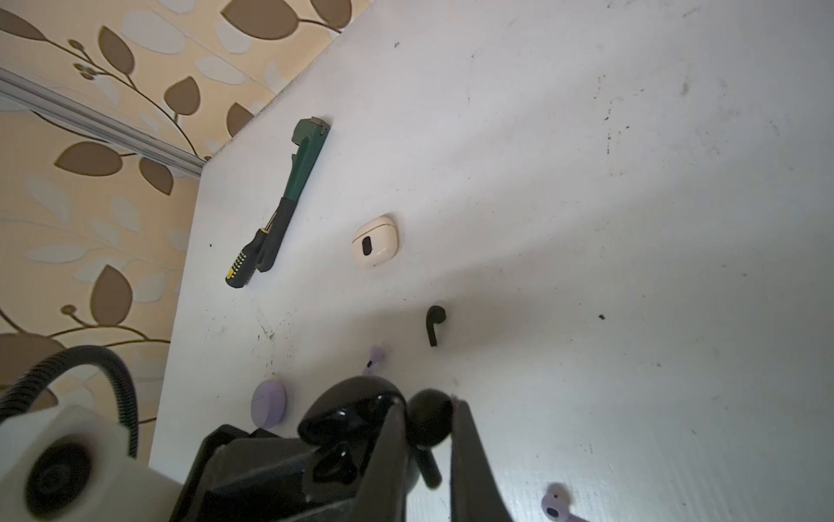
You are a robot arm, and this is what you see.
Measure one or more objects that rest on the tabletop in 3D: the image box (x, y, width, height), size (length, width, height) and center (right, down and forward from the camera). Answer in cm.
1. beige earbud case: [352, 216, 46, 52], [4.8, 4.1, 2.4], [-4.1, -1.6, 30.7] cm

